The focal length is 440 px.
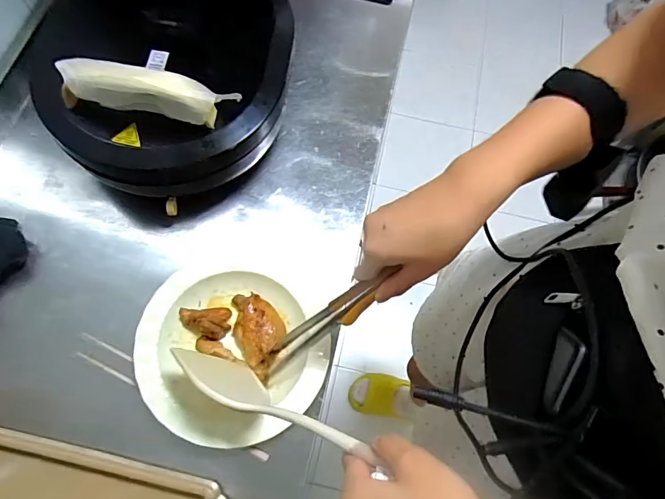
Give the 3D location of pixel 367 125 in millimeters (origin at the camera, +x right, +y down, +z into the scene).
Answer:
(50, -174, 609)

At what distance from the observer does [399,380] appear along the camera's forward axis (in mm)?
1168

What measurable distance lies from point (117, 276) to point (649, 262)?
508 mm

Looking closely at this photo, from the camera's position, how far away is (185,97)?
16.68 inches

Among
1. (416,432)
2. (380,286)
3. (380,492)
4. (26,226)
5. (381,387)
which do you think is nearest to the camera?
(380,492)

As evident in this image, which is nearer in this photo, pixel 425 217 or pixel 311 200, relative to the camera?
pixel 425 217

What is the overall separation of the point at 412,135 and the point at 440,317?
3.182 ft

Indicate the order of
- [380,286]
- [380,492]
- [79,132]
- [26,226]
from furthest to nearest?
[26,226] → [79,132] → [380,286] → [380,492]

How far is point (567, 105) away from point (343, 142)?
1.096ft

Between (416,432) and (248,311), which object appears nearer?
(248,311)

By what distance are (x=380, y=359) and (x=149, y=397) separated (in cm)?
88.1

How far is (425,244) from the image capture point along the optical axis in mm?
315

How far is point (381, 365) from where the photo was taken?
125.2 cm

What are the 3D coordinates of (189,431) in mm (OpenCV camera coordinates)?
(-141, 179, 430)

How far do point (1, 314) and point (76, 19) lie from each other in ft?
1.191

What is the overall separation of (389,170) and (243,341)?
39.08 inches

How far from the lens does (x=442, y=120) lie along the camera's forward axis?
4.947 ft

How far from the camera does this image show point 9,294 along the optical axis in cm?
49.1

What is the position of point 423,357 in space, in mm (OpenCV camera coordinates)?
(141, 167, 673)

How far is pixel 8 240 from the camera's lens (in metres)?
0.495

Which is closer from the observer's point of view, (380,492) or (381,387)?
(380,492)

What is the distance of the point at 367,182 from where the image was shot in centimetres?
57.7

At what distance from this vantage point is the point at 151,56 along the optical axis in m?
0.484
